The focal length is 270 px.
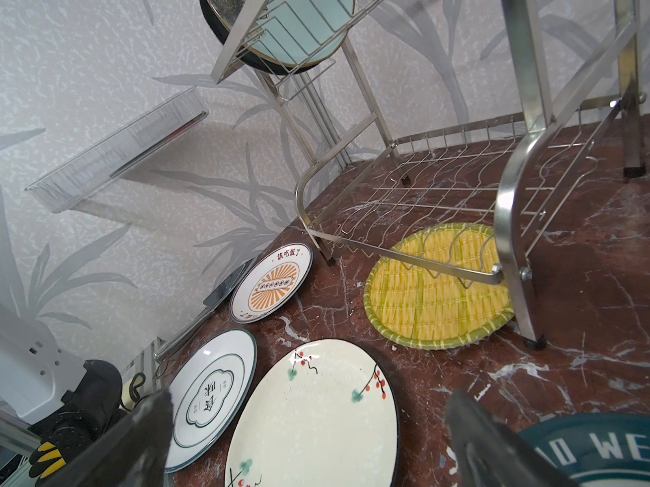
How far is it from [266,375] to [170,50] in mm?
703

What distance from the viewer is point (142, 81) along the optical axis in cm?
60.2

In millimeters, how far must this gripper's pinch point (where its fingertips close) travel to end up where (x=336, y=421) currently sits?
222

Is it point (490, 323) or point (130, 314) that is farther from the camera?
point (130, 314)

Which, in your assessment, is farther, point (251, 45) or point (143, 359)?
point (143, 359)

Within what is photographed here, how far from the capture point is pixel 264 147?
78.1 cm

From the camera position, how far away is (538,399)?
22.3 cm

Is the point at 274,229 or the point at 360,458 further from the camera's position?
the point at 274,229

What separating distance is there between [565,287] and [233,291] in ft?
1.819

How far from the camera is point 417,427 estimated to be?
9.76 inches

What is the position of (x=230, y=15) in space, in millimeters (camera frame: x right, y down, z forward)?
(-110, -245, 310)

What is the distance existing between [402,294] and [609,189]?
248 mm

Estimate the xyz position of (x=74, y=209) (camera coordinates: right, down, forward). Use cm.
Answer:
(-54.8, -7.0, 56.1)

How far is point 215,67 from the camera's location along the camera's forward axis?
1.037 feet

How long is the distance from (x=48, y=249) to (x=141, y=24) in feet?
1.656

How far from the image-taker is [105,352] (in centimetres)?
63.0

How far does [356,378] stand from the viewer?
11.83 inches

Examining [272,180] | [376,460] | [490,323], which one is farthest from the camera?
[272,180]

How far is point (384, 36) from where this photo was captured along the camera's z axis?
57.6 centimetres

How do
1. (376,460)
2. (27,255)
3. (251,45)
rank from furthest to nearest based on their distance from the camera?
(27,255)
(251,45)
(376,460)

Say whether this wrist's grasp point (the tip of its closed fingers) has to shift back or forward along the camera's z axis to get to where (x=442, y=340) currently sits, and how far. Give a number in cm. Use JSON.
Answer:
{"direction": "forward", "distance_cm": 17.6}

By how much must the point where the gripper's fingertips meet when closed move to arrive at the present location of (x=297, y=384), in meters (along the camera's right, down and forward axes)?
(-0.027, 0.111, 0.242)

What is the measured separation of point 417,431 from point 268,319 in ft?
0.984

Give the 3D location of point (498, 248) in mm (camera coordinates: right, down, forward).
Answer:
(122, 4, 204)

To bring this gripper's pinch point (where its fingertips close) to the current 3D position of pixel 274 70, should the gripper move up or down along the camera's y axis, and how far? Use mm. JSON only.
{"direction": "up", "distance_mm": 249}

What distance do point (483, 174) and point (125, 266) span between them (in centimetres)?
76.9

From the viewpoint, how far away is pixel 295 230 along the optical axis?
0.707 metres
